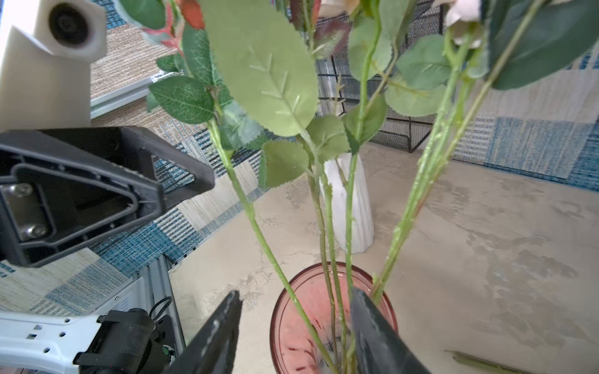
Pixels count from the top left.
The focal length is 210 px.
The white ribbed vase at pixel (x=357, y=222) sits 38.5 centimetres from the camera.
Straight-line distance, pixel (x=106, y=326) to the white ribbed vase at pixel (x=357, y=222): 43.0 centimetres.
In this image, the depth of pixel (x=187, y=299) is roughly 49.2 centimetres.
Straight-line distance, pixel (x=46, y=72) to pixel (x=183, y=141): 49.2 centimetres.
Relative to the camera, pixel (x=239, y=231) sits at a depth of 60.8 centimetres.
